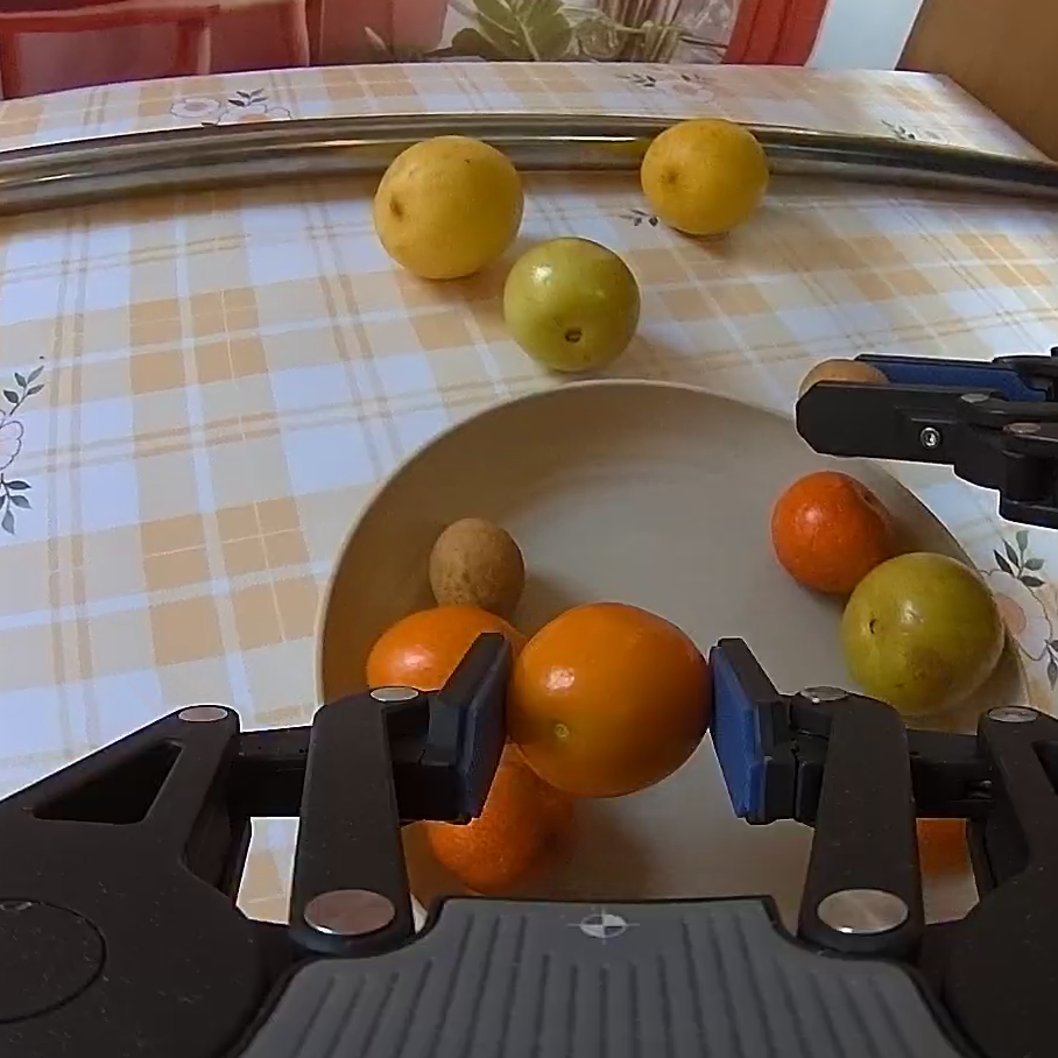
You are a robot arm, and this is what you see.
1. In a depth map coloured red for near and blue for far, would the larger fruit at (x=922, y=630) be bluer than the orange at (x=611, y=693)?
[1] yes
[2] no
1
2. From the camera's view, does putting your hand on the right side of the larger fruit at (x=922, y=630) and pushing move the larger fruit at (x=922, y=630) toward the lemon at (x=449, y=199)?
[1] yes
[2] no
1
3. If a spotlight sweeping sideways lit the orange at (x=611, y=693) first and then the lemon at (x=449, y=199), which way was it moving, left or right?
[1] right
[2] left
2
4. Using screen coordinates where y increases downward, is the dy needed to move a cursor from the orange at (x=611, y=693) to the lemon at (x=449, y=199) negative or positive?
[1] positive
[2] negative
2
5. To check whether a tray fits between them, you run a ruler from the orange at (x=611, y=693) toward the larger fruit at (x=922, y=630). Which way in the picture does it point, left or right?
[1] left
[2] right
2
